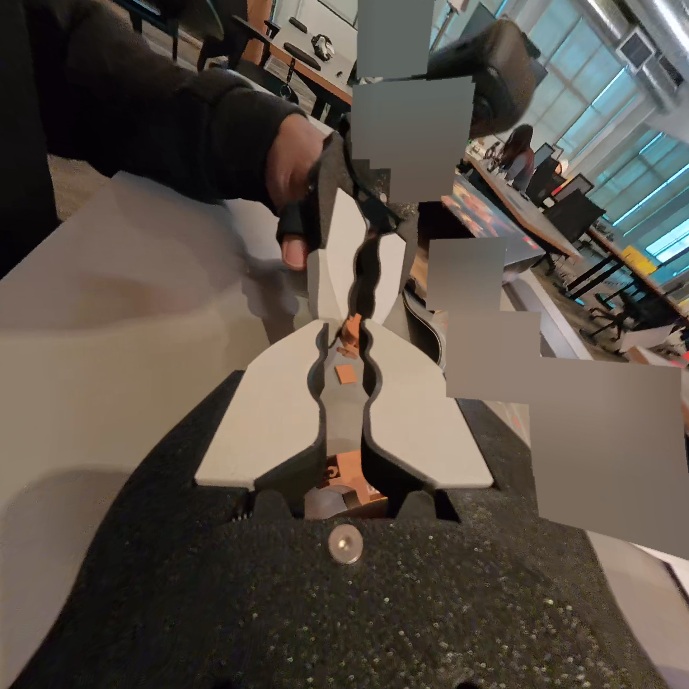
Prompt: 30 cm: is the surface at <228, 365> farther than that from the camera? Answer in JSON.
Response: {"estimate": false}

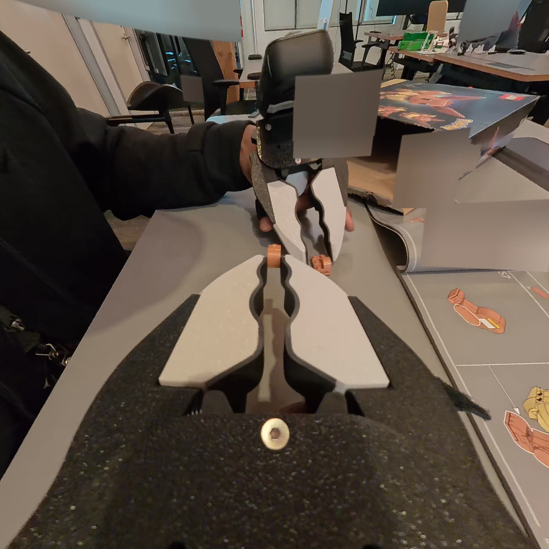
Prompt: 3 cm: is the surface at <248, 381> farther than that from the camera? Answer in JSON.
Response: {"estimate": true}

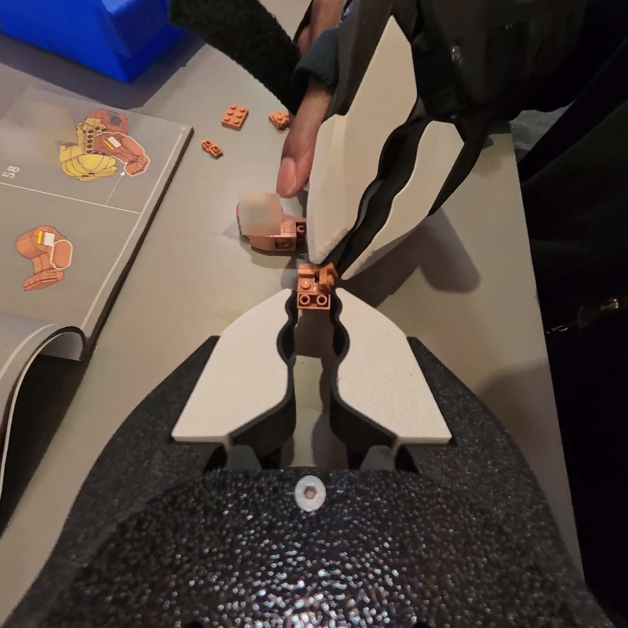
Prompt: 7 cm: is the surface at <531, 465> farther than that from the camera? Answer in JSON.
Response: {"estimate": true}

